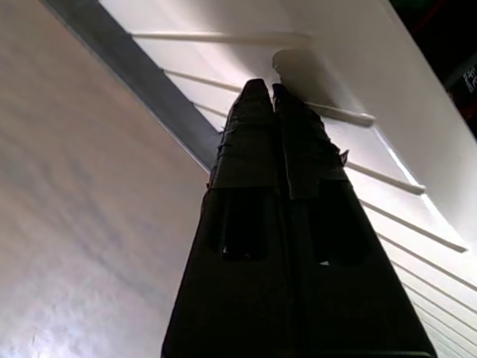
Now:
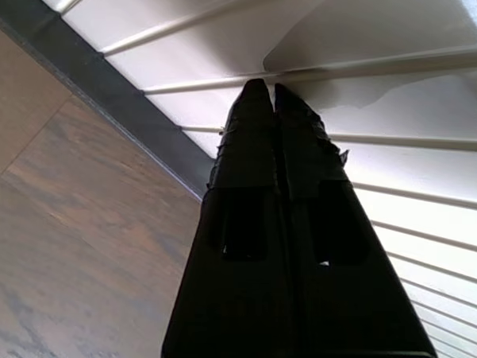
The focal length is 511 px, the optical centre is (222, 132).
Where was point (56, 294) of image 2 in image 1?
[111, 167]
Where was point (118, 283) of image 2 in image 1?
[166, 167]
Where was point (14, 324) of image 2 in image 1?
[73, 187]
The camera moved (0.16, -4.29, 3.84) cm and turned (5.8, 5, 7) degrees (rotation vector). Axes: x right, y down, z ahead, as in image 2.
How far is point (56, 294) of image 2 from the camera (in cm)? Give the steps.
Same point in image 1: (111, 167)
Lens distortion: small
With the camera's turn undone = (111, 167) rotated by (-5.8, -5, -7) degrees = (70, 237)
Shift in y = 237 - 294 = -57 px
Pixels from centre = 237 - 132 = 105 px
Depth = (focal length * move down - pixels from centre * move ahead) / shift = (511 * (-4.29) - 105 * 3.84) / (-57) = (-2192.19 - 403.2) / (-57) = -2595.39 / (-57) = 45.5 cm
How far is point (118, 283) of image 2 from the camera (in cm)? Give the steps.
Same point in image 1: (166, 167)
Lens distortion: small
With the camera's turn undone = (166, 167) rotated by (-5.8, -5, -7) degrees = (127, 230)
Shift in y = 230 - 283 = -53 px
Pixels from centre = 230 - 132 = 98 px
Depth = (focal length * move down - pixels from centre * move ahead) / shift = (511 * (-4.29) - 98 * 3.84) / (-53) = (-2192.19 - 376.32) / (-53) = -2568.51 / (-53) = 48.5 cm
